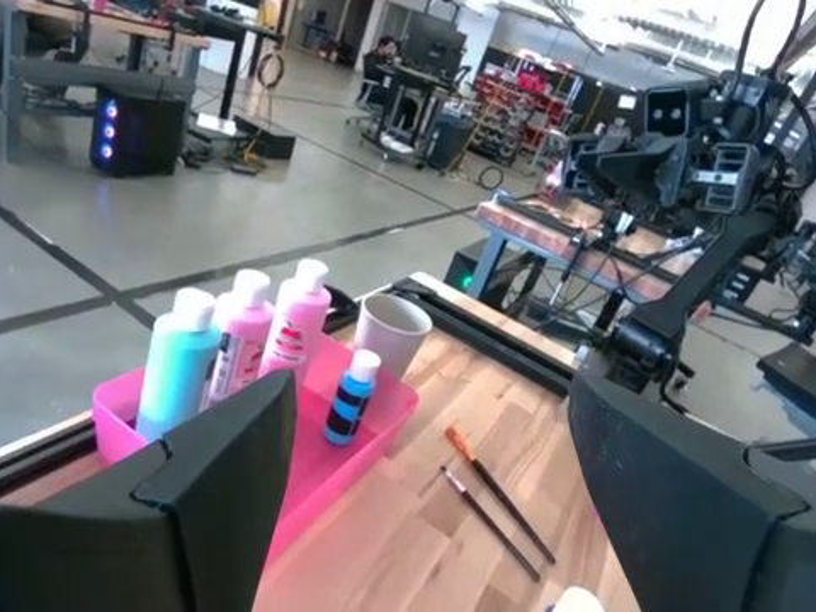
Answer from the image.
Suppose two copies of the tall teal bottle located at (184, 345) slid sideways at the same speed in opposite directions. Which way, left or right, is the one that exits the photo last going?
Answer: right
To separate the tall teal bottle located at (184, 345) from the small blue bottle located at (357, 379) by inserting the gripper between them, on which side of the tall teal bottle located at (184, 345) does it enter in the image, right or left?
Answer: right
